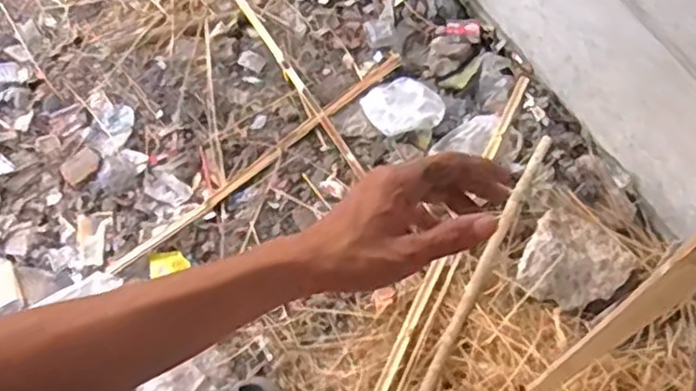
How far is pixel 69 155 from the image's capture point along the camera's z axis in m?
1.69

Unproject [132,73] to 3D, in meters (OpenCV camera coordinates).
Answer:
(-0.558, -0.318, 1.778)

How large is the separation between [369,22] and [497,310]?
33.35 inches

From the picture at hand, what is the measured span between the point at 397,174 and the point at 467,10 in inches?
60.18

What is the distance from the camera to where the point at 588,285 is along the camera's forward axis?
5.135 feet

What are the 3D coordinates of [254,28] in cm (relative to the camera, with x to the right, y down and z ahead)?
(-24.9, -44.7, 184.1)

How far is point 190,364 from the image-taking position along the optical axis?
149.9cm

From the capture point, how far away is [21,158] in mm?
1679

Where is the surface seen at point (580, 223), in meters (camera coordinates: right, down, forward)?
(0.512, 0.063, 1.550)

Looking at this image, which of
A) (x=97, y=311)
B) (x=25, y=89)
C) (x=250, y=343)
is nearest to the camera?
(x=97, y=311)

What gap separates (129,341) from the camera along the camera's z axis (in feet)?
1.43

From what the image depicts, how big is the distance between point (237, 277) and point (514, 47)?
1.49m

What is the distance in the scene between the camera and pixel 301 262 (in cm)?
45.5

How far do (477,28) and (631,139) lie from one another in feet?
1.72

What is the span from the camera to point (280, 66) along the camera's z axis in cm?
180.8

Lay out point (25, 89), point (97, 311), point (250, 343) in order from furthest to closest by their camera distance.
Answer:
point (25, 89), point (250, 343), point (97, 311)

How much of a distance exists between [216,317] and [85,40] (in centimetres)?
155.7

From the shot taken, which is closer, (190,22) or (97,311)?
(97,311)

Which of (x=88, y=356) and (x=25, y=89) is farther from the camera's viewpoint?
(x=25, y=89)

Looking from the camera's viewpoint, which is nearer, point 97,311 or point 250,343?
point 97,311

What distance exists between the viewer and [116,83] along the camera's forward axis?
177.1 cm

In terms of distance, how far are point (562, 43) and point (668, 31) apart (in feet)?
1.07

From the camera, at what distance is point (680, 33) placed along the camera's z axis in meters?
1.28
